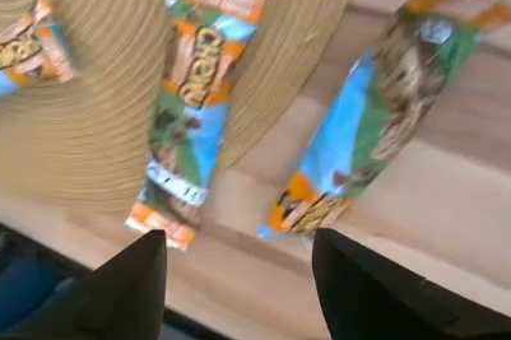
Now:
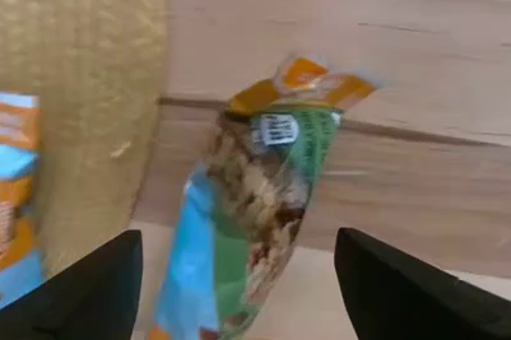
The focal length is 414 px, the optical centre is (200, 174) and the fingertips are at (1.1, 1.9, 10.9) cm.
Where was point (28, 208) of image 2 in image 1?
[237, 66]
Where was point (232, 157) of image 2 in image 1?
[397, 43]
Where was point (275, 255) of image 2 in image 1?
[407, 123]
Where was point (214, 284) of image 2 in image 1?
[354, 142]
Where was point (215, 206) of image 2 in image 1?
[372, 82]
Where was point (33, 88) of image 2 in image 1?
out of view
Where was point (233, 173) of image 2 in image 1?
[394, 56]
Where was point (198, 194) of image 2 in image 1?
[361, 73]
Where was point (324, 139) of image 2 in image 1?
[466, 48]
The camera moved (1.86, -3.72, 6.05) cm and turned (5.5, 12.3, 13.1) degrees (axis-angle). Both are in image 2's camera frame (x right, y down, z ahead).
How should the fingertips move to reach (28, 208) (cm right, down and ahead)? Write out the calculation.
Same point in image 1: (237, 66)
Lens distortion: small
Without the rotation = (237, 66) rotated by (-5.5, -12.3, -13.1) degrees = (128, 111)
Parallax in x = 128 - 28 = 100 px
Pixels from centre = 128 - 200 = -72 px
Depth = (focal length × move right - pixels from centre × move ahead) / parallax = (414 × 1.86 - (-72) × 6.05) / 100 = (770.04 - (-435.6)) / 100 = 1205.64 / 100 = 12.1 cm
Right of the camera = (x - centre x) × depth / focal length = (28 - 200) × 12.1 / 414 = -5.0 cm
Down from the camera = (y - centre y) × depth / focal length = (208 - 174) × 12.1 / 414 = 1.0 cm
From the fingertips = (right, down, depth) - fingertips = (-5.0, 1.0, 12.1) - (1.1, 1.9, 10.9) = (-6.1, -0.9, 1.2) cm
Between the fingers? no
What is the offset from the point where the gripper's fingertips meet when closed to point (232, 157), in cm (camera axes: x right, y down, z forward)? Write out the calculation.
Same point in image 1: (397, 43)
Lens distortion: small
Without the rotation = (397, 43) rotated by (-5.5, -12.3, -13.1) degrees = (267, 65)
Parallax in y = 65 - 157 = -92 px
Pixels from centre = 65 - 174 = -109 px
Depth = (focal length × move down - pixels from centre × move ahead) / parallax = (414 × (-3.72) - (-109) × 6.05) / (-92) = (-1540.08 - (-659.45)) / (-92) = -880.63 / (-92) = 9.6 cm
Right of the camera = (x - centre x) × depth / focal length = (232 - 200) × 9.6 / 414 = 0.7 cm
Down from the camera = (y - centre y) × depth / focal length = (157 - 174) × 9.6 / 414 = -0.4 cm
From the fingertips = (right, down, depth) - fingertips = (0.7, -0.4, 9.6) - (1.1, 1.9, 10.9) = (-0.4, -2.3, -1.3) cm
Between the fingers? no
